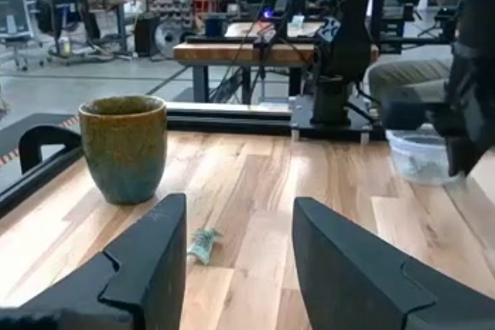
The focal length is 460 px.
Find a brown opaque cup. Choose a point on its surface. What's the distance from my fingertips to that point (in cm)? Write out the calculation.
Where the fingertips would meet: pixel (246, 221), depth: about 11.0 cm
Brown opaque cup: pixel (123, 121), depth: about 49.7 cm
Ahead = object depth - fingertip depth = 49.7 - 11.0 = 38.7 cm
Right of the fingertips: about -9.7 cm
Down from the fingertips: about -4.1 cm
Total distance = sqrt(ahead^2 + right^2 + down^2) = sqrt(38.7^2 + (-9.7)^2 + (-4.1)^2) = 40.1 cm
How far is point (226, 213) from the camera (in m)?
0.524
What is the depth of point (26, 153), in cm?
71.3
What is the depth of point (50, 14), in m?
5.268
